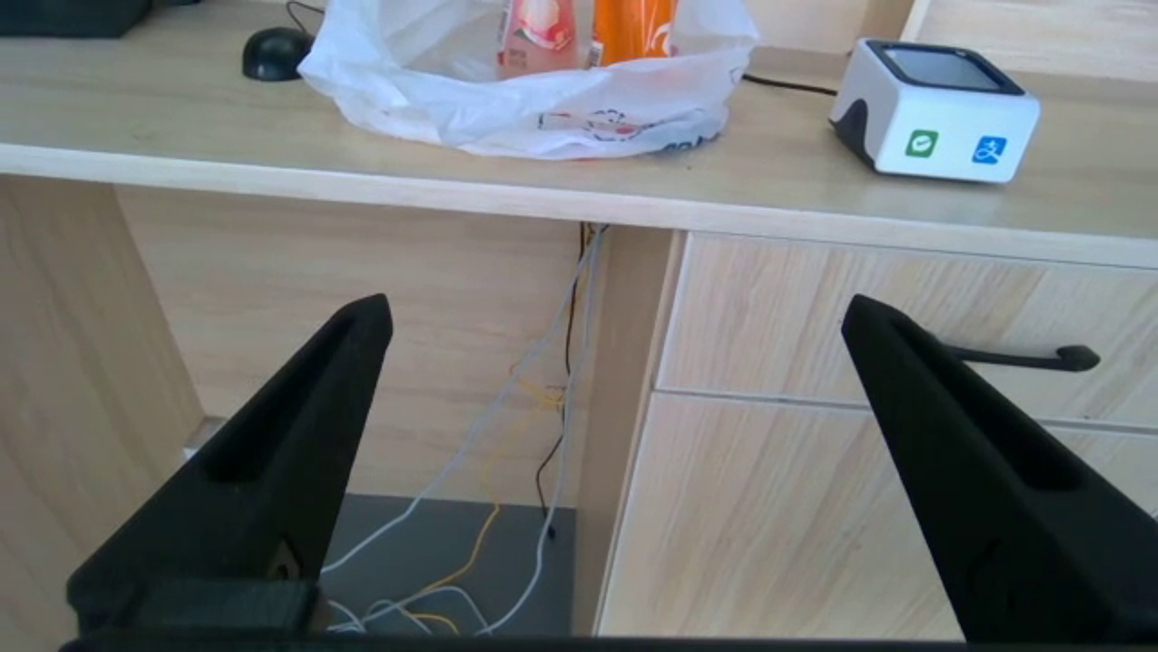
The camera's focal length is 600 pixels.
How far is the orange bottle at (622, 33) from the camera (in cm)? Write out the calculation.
True span: about 5.4 cm
Opposite edges: (594, 33), (670, 33)
Span in pixels = 670 - 594 = 76 px
Depth = focal length * true span / span in pixels = 600 * 5.4 / 76 = 42.6 cm
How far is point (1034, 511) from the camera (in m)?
0.078
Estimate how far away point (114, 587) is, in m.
0.063
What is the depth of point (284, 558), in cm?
8.2
